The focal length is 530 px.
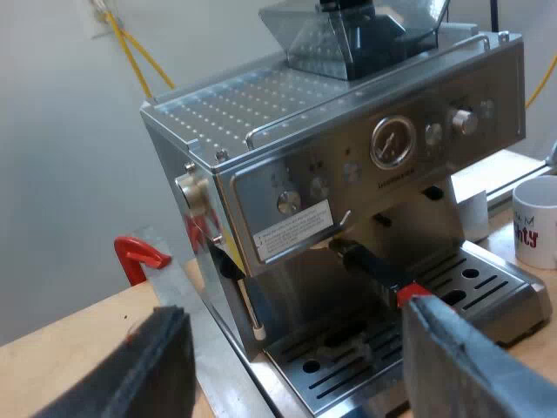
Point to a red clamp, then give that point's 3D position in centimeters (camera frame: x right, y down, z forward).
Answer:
[139, 257], at (-23.1, 5.6, 83.8)

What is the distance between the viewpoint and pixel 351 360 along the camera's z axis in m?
0.55

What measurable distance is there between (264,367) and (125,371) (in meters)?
0.51

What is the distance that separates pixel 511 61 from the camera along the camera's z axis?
0.47 meters

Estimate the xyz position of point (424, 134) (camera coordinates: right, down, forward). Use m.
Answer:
(0.119, -0.075, 0.453)

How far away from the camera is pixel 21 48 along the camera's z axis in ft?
4.07

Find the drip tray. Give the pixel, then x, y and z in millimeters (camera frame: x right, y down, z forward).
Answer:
(487, 287), at (226, 73, 594)

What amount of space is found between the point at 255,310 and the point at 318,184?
20.4cm

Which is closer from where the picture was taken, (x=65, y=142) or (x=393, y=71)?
(x=393, y=71)

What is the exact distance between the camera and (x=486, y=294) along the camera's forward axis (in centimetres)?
58.5

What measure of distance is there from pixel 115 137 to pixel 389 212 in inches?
39.85

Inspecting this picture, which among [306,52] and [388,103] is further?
[306,52]

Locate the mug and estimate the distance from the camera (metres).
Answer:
(540, 222), 0.649 metres

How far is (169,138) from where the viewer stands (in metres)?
0.48

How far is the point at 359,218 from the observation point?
45.2 cm

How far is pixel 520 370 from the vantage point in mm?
84

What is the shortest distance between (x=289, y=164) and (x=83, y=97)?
110.9 centimetres

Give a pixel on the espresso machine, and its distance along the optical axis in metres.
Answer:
(348, 165), 0.428 metres

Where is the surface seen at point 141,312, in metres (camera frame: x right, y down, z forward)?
(-0.222, 0.139, 0.817)

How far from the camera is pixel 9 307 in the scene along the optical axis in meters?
1.40

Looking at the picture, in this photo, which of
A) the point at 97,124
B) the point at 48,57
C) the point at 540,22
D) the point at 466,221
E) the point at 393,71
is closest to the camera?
the point at 393,71
